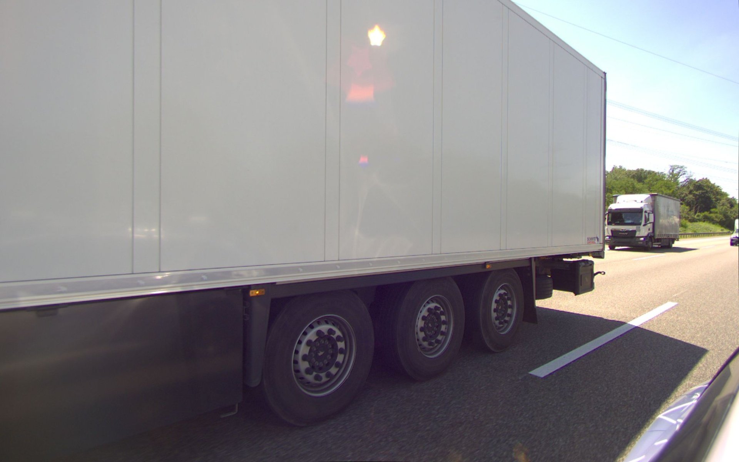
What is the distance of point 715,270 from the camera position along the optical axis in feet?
42.3

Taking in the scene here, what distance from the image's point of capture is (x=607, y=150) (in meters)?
6.42

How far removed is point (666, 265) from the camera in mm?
14462

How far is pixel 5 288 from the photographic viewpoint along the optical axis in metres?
1.63

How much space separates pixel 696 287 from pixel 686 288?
315mm

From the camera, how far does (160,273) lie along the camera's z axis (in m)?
1.96

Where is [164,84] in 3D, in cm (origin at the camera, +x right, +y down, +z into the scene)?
(-108, -74, 207)

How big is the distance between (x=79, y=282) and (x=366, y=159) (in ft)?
6.57

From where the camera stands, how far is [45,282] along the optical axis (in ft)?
5.62

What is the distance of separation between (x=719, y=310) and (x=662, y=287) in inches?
110

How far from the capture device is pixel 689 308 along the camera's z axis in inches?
273

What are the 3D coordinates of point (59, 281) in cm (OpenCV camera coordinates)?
(-139, 24, 174)

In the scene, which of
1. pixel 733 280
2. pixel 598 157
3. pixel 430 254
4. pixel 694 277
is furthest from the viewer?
pixel 694 277

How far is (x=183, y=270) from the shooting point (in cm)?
207

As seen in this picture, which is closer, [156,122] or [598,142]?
[156,122]

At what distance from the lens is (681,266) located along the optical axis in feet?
46.3

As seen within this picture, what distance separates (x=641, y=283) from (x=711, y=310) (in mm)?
3401

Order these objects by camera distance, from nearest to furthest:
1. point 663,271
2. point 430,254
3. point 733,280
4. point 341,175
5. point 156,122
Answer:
point 156,122
point 341,175
point 430,254
point 733,280
point 663,271

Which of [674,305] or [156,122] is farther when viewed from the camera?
[674,305]

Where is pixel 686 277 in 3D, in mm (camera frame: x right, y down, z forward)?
(9347, 1420, 11083)

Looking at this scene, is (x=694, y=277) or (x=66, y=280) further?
(x=694, y=277)

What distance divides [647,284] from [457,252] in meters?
8.80

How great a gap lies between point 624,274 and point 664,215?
61.0 feet
